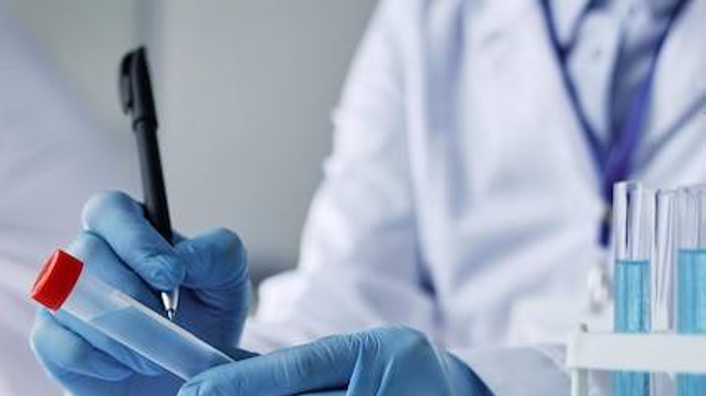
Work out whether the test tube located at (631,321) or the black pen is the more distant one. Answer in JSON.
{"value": "black pen"}
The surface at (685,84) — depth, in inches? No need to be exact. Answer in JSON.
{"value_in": 47}
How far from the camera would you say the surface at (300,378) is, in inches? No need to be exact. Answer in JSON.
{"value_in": 31}
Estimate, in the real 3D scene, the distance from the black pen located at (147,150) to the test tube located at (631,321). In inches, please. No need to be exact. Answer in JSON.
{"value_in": 11}
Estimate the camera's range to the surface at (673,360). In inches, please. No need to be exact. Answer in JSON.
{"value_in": 27}
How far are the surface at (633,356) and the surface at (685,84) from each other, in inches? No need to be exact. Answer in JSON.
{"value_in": 21}
